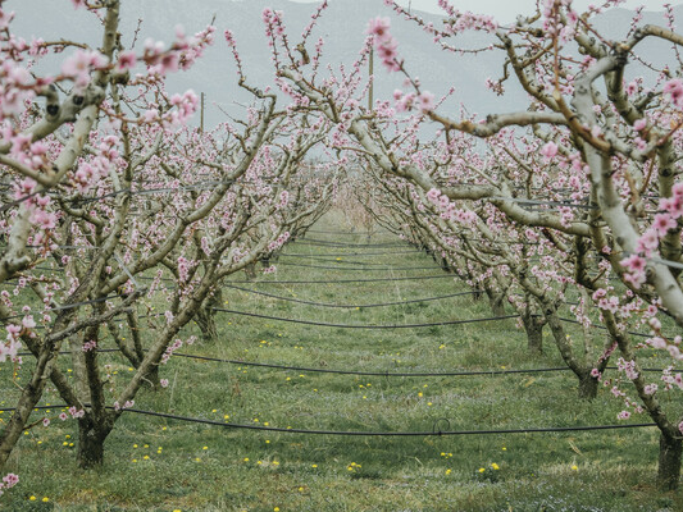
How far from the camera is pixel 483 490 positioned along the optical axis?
228 inches

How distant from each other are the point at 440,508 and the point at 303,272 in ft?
46.6

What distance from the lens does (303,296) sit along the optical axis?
16.1 meters

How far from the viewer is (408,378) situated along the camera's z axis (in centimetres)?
974

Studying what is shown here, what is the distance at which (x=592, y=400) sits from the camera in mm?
8278

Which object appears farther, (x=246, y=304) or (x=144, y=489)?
(x=246, y=304)

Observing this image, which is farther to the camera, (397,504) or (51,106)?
(397,504)

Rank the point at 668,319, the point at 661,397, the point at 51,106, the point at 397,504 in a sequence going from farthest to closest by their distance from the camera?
the point at 668,319 → the point at 661,397 → the point at 397,504 → the point at 51,106

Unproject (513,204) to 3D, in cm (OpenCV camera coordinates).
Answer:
(109, -33, 372)

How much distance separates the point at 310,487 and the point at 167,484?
1.49 m

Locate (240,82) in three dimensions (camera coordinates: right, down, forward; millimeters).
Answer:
(-1092, -1872, 6255)

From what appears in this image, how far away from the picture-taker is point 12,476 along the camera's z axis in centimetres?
467

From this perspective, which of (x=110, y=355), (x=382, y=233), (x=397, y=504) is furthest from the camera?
(x=382, y=233)

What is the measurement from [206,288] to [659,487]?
4.77 meters

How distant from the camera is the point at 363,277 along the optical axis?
757 inches

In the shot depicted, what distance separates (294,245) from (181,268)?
1695cm

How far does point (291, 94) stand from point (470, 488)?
4.57 m

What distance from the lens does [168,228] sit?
12.8 metres

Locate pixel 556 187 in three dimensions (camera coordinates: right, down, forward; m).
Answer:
(3.13, -1.00, 8.48)

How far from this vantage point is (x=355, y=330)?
12863mm

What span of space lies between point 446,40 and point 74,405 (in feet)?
16.8

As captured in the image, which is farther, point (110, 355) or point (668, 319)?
point (668, 319)

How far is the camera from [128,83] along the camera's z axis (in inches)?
116
